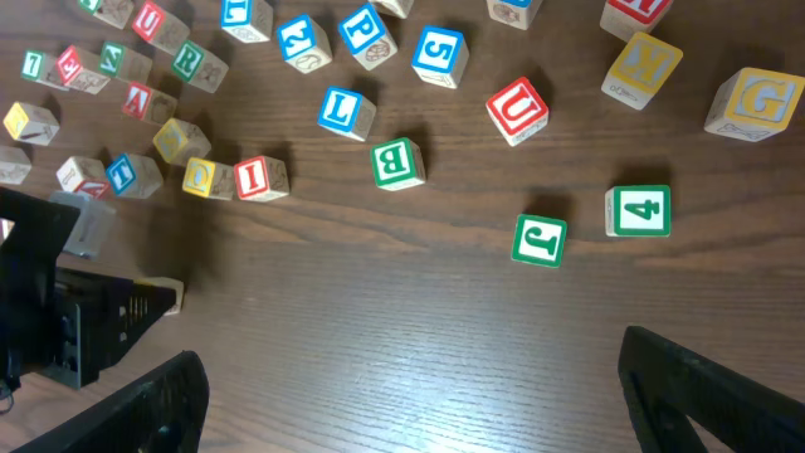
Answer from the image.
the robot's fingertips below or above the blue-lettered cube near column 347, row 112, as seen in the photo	below
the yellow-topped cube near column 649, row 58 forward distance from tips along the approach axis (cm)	19.0
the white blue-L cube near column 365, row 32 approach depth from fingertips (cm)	26.1
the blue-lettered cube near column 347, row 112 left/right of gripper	left
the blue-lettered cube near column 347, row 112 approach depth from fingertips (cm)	23.9
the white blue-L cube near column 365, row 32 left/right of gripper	left
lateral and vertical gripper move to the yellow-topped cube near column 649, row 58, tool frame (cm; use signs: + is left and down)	[-14.9, -6.1]
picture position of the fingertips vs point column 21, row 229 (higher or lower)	lower
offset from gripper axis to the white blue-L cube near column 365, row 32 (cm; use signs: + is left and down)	[2.6, -7.6]
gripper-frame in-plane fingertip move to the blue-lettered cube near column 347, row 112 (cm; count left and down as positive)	[3.9, -2.1]
